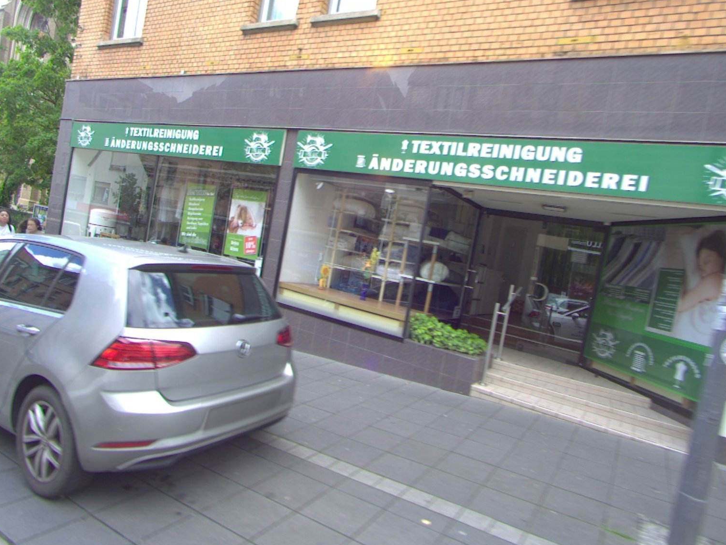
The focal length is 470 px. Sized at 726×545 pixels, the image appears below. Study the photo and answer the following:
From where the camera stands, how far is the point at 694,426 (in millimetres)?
5166

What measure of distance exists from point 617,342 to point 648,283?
90 cm

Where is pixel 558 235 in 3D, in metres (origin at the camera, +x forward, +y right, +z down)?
(11.63, 4.76, -0.87)

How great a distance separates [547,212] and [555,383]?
2.51 metres

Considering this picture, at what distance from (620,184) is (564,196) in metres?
0.56

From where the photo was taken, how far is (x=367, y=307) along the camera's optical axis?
21.9ft

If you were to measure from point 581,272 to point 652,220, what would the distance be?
17.3 ft

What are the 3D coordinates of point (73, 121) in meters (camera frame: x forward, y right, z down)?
(10.71, -6.57, -3.28)

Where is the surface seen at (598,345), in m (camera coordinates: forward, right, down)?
(6.93, 3.42, 1.03)

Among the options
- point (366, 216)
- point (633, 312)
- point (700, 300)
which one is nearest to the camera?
point (700, 300)

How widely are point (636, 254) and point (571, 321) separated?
4817 mm

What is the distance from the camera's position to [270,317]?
337cm

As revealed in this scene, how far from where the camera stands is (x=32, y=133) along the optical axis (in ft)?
67.5

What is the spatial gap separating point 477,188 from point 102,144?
828 centimetres

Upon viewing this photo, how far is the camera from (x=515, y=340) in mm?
8426

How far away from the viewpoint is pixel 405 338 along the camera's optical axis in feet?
20.8

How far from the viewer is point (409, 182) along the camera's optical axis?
638cm

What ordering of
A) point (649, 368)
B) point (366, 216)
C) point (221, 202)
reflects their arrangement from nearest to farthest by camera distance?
1. point (649, 368)
2. point (366, 216)
3. point (221, 202)

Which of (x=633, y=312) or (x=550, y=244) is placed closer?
(x=633, y=312)

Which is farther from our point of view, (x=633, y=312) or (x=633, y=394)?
(x=633, y=312)

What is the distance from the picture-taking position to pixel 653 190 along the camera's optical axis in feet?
16.2

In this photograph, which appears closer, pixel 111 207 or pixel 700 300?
pixel 700 300

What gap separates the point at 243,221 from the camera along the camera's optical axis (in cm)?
866
